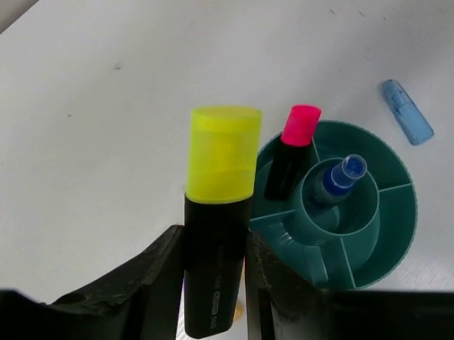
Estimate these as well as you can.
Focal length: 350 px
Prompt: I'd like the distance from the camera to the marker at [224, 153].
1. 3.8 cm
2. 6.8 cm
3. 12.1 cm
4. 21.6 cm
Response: 3.

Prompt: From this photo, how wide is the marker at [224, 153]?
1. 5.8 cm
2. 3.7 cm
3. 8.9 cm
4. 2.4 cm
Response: 4.

